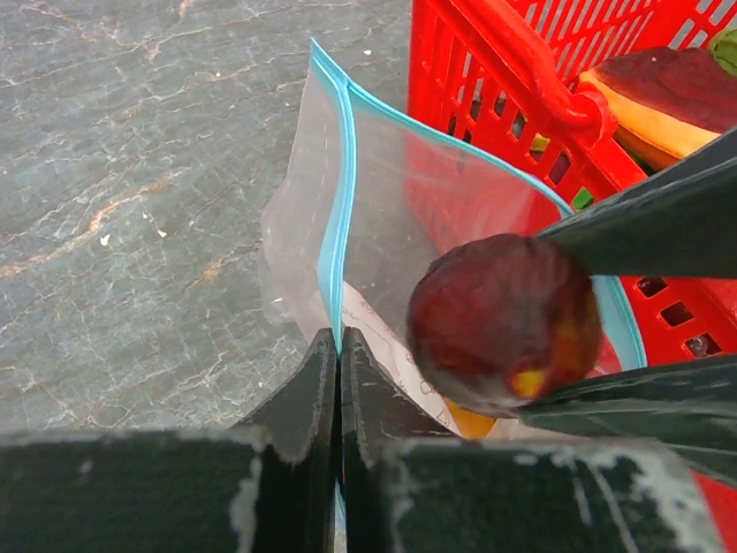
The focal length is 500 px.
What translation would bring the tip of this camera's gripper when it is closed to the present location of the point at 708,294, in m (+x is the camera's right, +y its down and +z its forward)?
(0.128, -0.013, 0.030)

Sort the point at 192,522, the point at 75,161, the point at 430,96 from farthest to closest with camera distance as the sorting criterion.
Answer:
the point at 75,161, the point at 430,96, the point at 192,522

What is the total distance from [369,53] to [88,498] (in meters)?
0.556

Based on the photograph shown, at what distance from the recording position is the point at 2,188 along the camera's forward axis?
42.0 cm

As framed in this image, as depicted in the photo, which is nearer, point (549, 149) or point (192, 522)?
point (192, 522)

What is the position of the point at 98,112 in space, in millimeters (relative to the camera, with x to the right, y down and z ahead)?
(-259, -157, 462)

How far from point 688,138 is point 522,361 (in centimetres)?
31.0

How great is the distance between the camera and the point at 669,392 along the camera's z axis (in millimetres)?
101

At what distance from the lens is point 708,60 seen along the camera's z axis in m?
0.380

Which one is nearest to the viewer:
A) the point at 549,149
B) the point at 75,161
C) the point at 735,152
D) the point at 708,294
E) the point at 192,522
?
the point at 192,522

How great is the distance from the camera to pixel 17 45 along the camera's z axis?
0.487 m

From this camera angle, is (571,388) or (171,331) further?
(171,331)

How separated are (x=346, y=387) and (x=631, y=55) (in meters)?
0.434

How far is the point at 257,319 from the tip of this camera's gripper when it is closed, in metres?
0.259

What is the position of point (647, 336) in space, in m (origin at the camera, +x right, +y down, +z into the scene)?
(0.128, 0.028, 0.233)

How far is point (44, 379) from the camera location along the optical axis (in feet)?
1.178

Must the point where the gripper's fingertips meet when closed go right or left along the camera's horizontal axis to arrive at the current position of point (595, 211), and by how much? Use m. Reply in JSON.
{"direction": "right", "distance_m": 0.063}

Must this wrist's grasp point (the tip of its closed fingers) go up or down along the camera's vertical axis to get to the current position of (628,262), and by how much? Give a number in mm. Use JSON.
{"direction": "up", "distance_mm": 22}

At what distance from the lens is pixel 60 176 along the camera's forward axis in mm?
430

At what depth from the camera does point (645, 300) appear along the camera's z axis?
22.4cm

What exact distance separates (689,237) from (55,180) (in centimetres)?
47.8

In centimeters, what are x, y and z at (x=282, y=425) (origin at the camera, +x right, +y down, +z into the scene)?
(-1.4, 2.4, 8.0)

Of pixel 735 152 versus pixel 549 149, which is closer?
pixel 735 152

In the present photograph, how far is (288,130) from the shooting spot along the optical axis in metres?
0.473

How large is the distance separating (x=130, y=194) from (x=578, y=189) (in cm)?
36.7

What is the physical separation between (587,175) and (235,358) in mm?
280

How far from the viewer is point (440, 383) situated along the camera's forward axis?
0.416 ft
